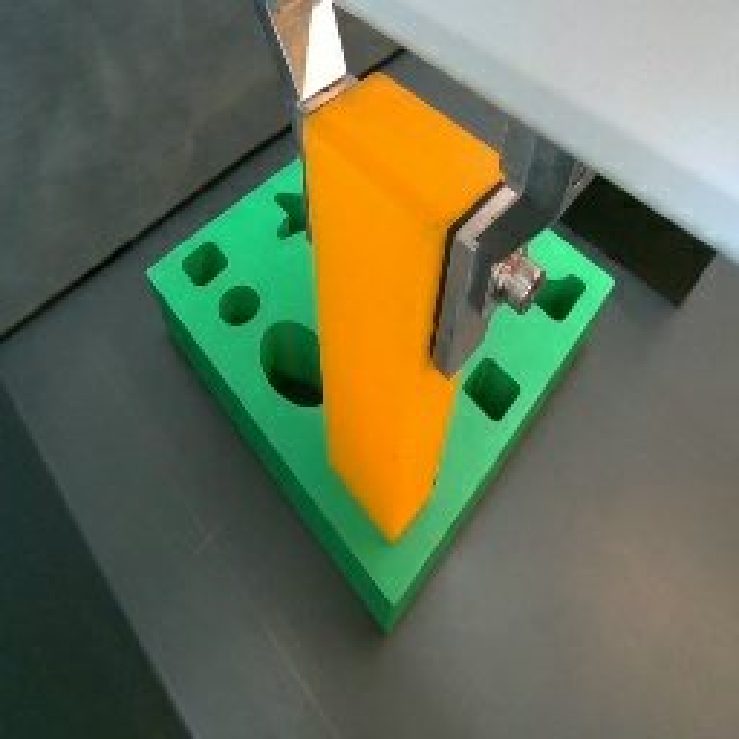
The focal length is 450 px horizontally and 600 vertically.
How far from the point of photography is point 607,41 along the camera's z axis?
6.2 cm

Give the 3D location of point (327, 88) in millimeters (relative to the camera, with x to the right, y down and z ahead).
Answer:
(-10, -63, 133)

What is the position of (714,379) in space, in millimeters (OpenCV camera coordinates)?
(265, 4, 336)

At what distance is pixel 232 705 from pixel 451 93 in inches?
18.86

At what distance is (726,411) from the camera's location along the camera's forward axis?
323 mm

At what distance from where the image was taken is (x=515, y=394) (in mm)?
275

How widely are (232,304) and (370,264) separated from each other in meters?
0.20

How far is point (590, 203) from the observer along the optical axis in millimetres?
383

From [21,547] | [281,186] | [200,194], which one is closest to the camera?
[21,547]

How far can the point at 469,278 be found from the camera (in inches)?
4.33

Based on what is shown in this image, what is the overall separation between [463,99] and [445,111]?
0.092 feet

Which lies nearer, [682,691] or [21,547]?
[21,547]

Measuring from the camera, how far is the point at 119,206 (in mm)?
373

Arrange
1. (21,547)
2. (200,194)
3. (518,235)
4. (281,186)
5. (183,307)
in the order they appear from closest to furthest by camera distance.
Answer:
1. (518,235)
2. (21,547)
3. (183,307)
4. (281,186)
5. (200,194)

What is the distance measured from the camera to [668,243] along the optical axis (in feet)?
1.15

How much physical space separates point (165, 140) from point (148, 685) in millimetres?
322

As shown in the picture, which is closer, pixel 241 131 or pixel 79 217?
pixel 79 217

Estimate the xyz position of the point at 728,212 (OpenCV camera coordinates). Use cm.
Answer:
(5.0, -1.6, 6.0)

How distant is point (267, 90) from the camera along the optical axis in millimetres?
440

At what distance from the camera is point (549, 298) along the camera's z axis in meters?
0.32

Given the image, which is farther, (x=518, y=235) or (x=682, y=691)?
(x=682, y=691)

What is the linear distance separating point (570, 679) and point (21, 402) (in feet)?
1.23

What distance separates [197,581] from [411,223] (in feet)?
0.73
